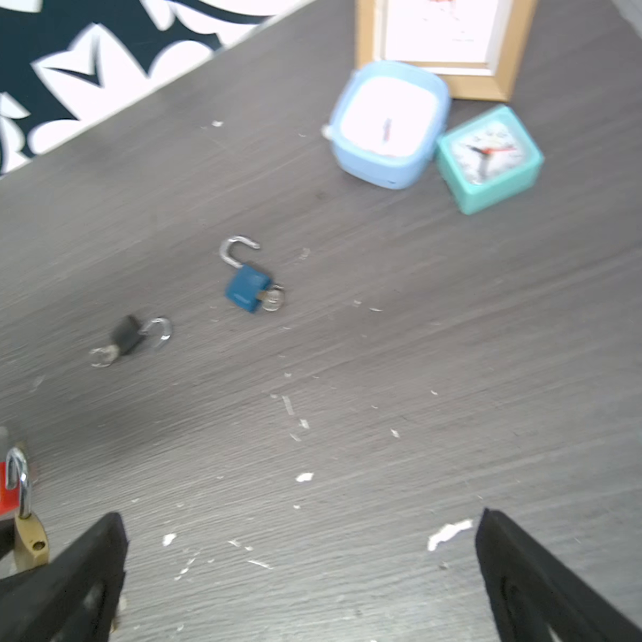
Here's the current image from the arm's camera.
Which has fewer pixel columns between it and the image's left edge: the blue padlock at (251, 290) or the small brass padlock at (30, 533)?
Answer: The small brass padlock.
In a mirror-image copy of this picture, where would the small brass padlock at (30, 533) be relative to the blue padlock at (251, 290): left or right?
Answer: Right.
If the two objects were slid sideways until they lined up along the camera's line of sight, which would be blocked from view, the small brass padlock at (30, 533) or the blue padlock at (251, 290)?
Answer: The blue padlock.
